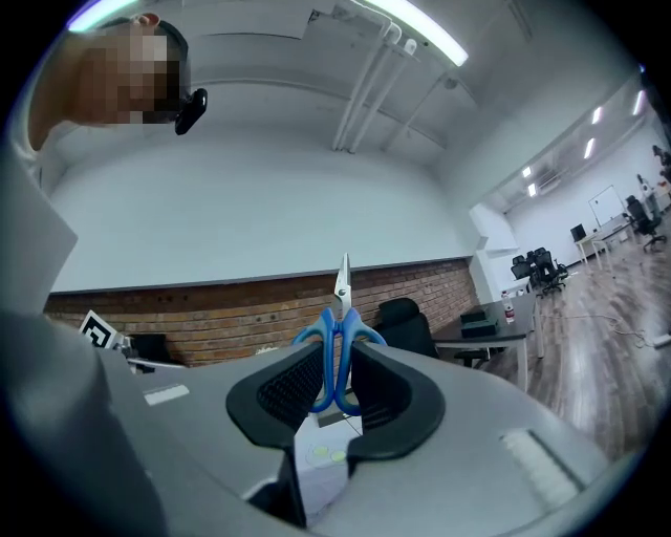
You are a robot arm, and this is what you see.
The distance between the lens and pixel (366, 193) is 54.7 inches.
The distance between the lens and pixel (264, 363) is 2.7 inches.
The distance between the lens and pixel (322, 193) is 46.9 inches.
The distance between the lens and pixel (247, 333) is 31.7 inches.
